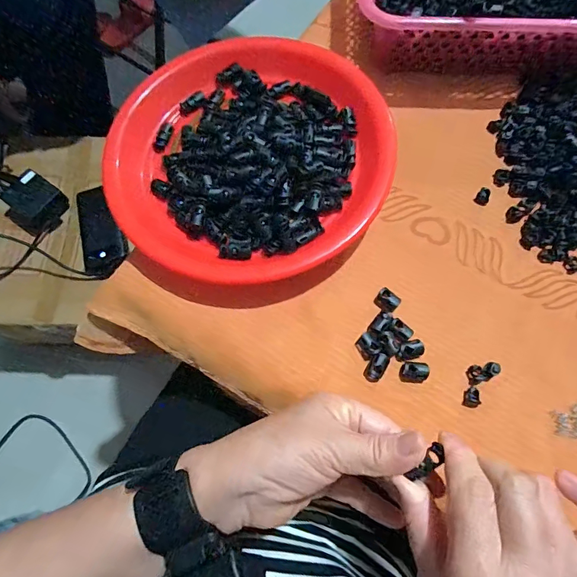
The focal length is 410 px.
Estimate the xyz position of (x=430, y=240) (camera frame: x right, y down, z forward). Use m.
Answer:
(0.130, -0.044, 0.378)

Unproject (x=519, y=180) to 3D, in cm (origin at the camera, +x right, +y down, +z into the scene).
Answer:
(21.9, -10.2, 39.1)

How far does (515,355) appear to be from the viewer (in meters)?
0.34

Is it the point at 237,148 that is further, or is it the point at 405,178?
the point at 405,178

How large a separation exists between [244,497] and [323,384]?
12.0 cm

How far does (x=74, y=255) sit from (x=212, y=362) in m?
0.49

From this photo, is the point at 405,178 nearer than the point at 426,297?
No

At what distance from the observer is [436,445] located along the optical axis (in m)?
0.25

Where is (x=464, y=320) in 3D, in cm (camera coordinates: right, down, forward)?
(15.2, 2.8, 35.5)

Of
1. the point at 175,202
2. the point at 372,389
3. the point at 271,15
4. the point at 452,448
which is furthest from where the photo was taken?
the point at 271,15

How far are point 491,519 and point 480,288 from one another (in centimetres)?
20.8

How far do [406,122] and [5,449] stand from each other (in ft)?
3.03

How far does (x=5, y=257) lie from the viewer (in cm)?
70.7

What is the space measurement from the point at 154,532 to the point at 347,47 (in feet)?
1.60

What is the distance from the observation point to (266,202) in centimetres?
35.5

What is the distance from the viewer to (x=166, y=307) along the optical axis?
364 millimetres

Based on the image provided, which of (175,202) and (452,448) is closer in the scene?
(452,448)

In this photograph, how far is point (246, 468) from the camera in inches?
9.39

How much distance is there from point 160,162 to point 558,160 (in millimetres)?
377

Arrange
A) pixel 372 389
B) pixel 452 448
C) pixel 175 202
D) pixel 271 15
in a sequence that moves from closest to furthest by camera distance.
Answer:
pixel 452 448, pixel 372 389, pixel 175 202, pixel 271 15

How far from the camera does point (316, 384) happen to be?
338 millimetres

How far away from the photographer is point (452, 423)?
0.33 metres

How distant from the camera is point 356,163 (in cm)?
37.6
